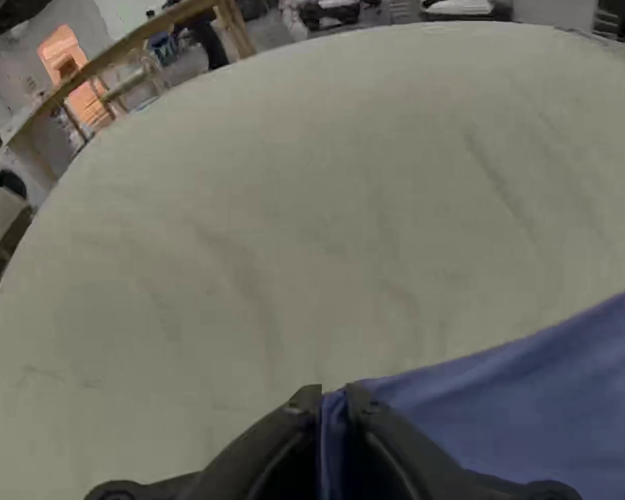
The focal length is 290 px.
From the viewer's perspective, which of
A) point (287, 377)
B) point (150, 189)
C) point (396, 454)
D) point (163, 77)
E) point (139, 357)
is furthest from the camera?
point (163, 77)

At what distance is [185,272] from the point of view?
233 mm

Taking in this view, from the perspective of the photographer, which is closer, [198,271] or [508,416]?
[508,416]

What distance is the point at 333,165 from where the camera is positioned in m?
0.264

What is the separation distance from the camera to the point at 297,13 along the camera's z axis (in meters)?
2.645

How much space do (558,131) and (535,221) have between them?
155mm

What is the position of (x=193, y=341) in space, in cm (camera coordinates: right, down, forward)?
(-8.5, 6.4, 18.8)

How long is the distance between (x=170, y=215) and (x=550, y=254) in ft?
1.148

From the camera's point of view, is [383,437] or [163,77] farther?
[163,77]

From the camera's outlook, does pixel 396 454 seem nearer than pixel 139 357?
Yes

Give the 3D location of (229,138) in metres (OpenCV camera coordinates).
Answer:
(-0.116, -0.154, 0.375)

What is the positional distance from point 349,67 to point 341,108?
0.593ft

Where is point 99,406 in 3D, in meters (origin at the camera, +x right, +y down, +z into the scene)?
(-0.178, 0.125, 0.174)

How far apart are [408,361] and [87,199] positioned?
0.600m

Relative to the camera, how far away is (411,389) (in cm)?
13.1

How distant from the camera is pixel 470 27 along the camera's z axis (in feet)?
1.733

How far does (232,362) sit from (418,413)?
0.376 ft

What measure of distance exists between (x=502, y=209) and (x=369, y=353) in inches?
5.64

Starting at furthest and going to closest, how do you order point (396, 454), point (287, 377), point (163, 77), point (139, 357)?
1. point (163, 77)
2. point (139, 357)
3. point (287, 377)
4. point (396, 454)

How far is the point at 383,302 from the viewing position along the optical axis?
16.8 centimetres

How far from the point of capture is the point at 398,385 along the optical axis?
0.443ft

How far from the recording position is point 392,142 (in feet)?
0.869

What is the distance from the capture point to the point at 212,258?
233mm
